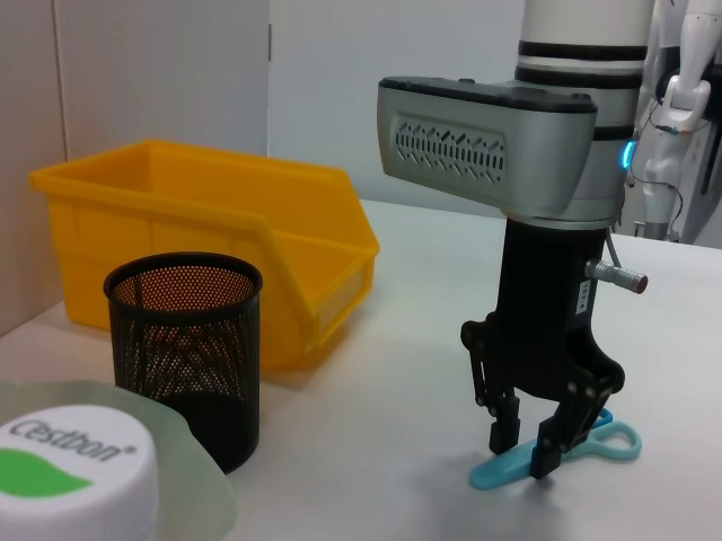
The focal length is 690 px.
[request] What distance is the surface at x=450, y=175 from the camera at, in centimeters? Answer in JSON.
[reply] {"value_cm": 28.5}
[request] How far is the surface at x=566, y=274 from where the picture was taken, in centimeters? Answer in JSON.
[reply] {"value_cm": 31.2}
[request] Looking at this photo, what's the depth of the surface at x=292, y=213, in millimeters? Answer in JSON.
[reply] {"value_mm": 567}
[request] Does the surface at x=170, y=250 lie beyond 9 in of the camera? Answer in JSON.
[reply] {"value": true}
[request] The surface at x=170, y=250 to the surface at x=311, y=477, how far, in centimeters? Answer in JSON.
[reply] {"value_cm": 18.3}
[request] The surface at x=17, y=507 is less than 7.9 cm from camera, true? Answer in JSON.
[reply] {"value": false}
